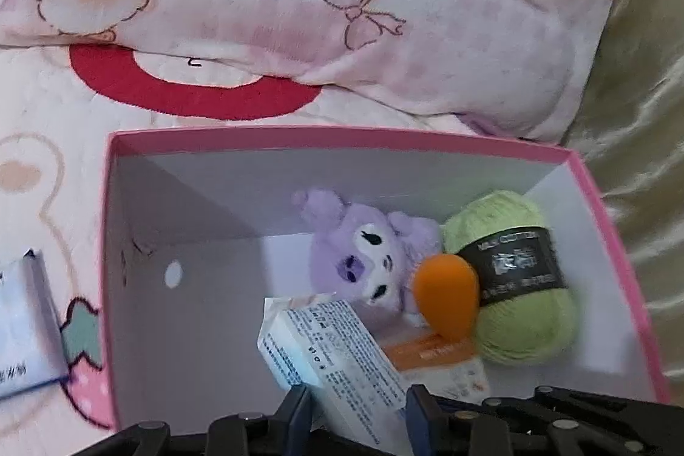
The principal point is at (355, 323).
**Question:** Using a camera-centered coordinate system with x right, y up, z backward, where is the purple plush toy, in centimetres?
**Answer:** (0.6, 1.9, -26.2)

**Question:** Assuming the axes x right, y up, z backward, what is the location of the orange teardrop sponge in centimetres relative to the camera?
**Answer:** (5.1, 0.3, -26.1)

